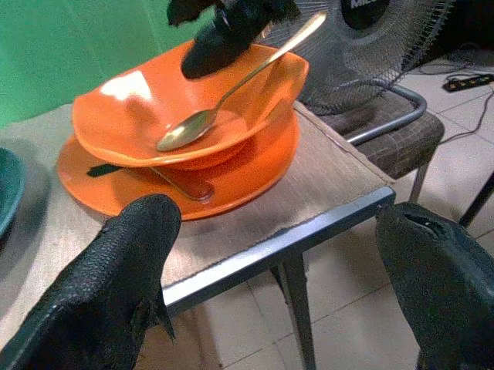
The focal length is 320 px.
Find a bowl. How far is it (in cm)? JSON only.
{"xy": [120, 119], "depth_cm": 28.1}
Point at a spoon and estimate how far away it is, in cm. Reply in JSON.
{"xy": [199, 122], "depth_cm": 28.7}
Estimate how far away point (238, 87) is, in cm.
28.1
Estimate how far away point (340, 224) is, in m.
0.22
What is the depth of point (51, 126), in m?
0.36
